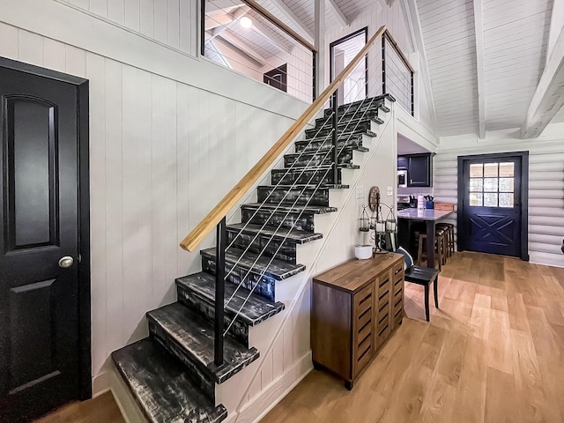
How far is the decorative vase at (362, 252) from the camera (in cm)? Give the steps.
Edge pixels: (354, 252), (372, 252)
Actual span ~ 17.3 cm
Span in pixels = 372 - 354 = 18 px
Focal length ~ 270 px
Distance from the camera = focal length * actual span / span in pixels = 270 * 17.3 / 18 = 259.5 cm
